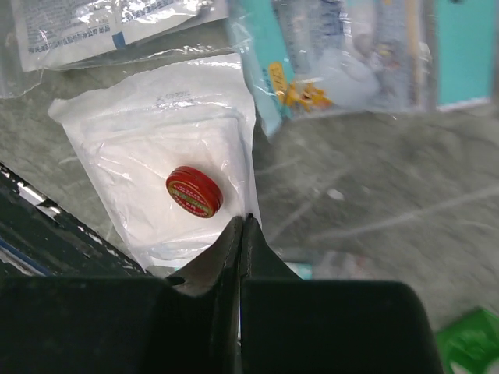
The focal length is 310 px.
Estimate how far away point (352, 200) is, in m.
0.161
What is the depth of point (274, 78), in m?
0.122
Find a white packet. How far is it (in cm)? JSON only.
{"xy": [59, 33], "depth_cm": 12.5}
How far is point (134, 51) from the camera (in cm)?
13.4
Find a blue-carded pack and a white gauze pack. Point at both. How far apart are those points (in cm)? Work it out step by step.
Blue-carded pack: at (321, 58), depth ≈ 11.5 cm
White gauze pack: at (174, 116), depth ≈ 13.5 cm
Offset in the image plane ≈ 6.3 cm
Depth offset = 13.5 - 11.5 = 2.0 cm
Total distance = √(offset in the image plane² + depth offset²) = √(6.3² + 2.0²) = 6.6 cm
